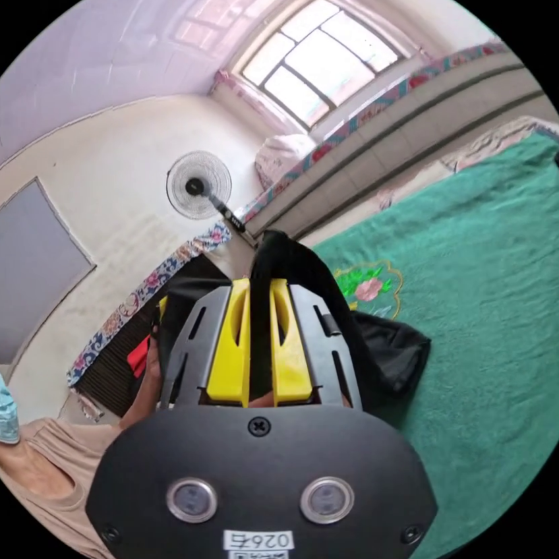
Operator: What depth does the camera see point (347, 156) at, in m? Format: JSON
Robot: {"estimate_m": 1.24}
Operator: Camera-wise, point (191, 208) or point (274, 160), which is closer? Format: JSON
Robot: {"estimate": "point (191, 208)"}
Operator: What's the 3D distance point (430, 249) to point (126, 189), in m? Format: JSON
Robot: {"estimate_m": 2.46}
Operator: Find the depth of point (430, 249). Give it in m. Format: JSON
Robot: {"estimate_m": 0.33}
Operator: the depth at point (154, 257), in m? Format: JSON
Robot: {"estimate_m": 1.56}
